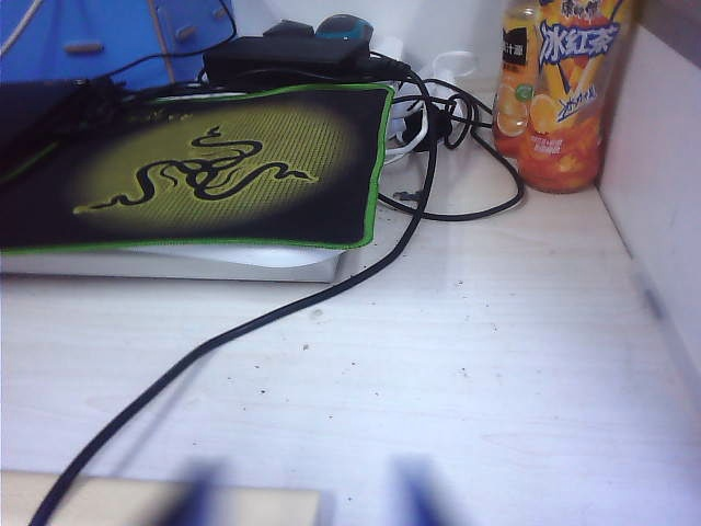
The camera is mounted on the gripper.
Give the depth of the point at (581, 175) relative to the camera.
Approx. 41.1 cm.
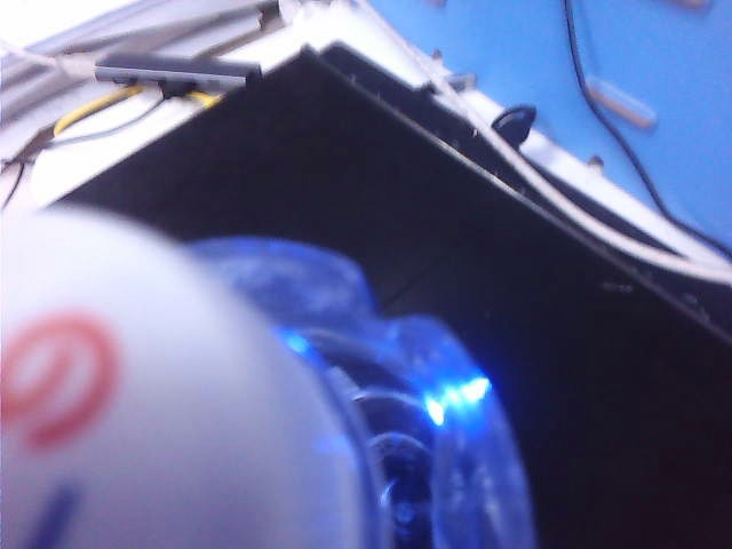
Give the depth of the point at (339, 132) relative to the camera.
Approx. 29.6 cm.
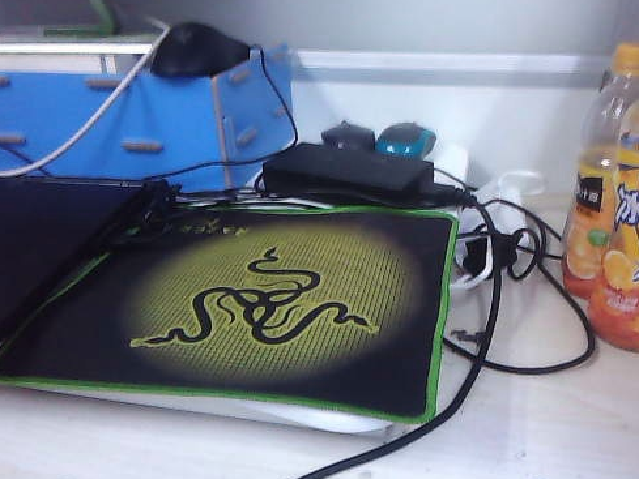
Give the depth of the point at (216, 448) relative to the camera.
Approx. 39.2 cm.
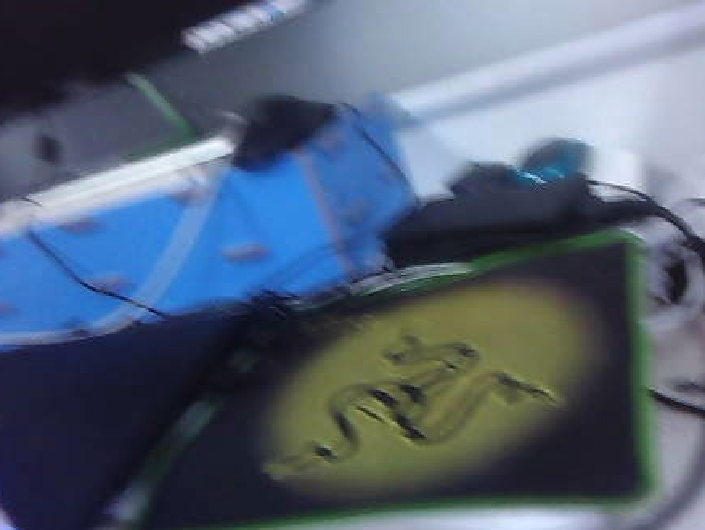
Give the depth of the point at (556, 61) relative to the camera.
Approx. 68.3 cm.
